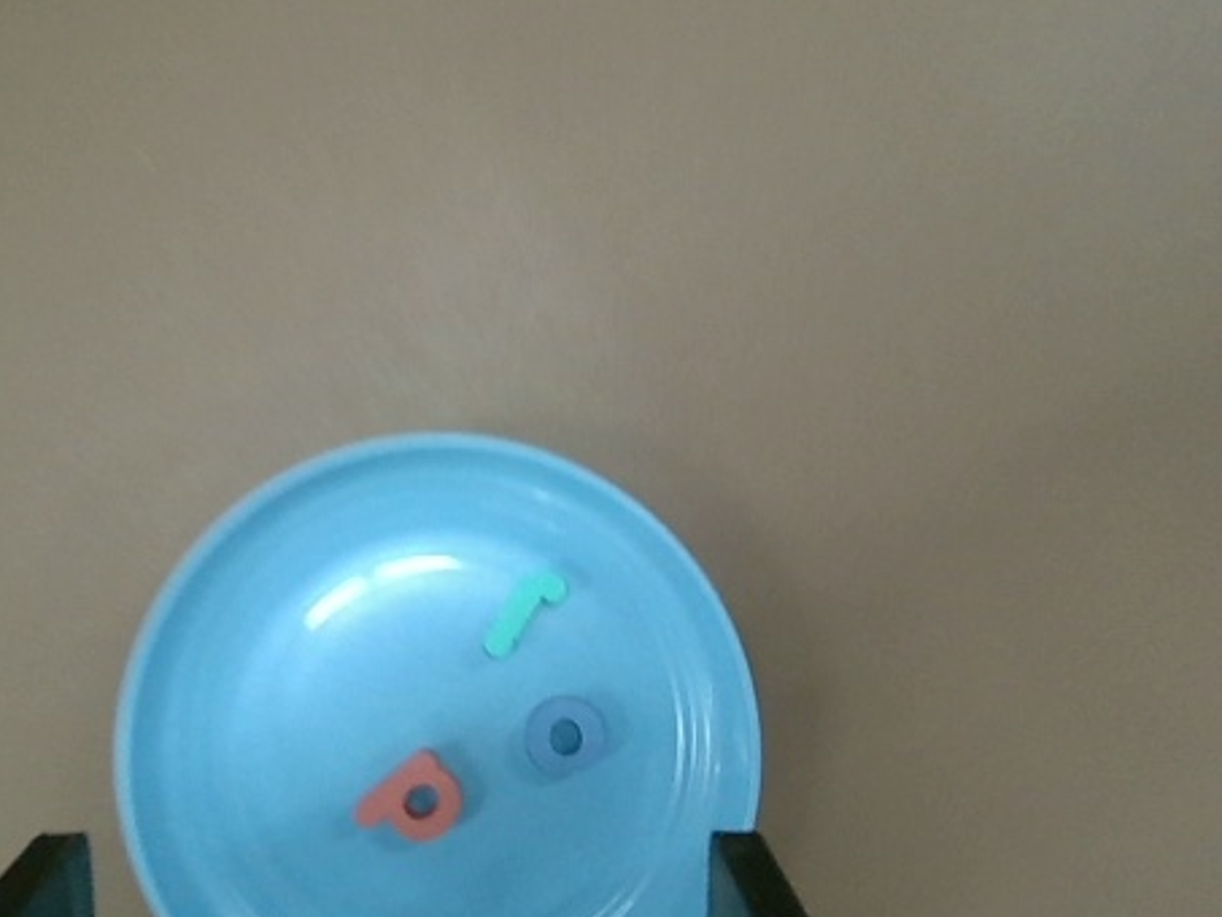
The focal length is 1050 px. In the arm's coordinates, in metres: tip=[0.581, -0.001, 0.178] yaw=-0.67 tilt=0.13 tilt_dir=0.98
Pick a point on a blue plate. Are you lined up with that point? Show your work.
Blue plate: at (441, 743)
Going straight down, the gripper lands at: (445, 672)
Error right in the image: about -0.002 m
Error up in the image: about -0.023 m
Image right, in the arm's axes = (cos(yaw), sin(yaw)) = (cos(-0.67), sin(-0.67)) = (0.784, -0.621)
Image up, in the arm's axes = (-sin(yaw), cos(yaw)) = (0.621, 0.784)
Move = error right * image right + error up * image up = -0.002 * (0.784, -0.621) + (-0.023) * (0.621, 0.784) = (-0.016, -0.017) m
Goal = tip + move = (0.581, -0.001) + (-0.016, -0.017) = (0.565, -0.018) m
Length of the move = sqrt((-0.016)^2 + (-0.017)^2) = 0.023 m
Lined up (within 0.02 m)? 0.023 >= 0.02, so no
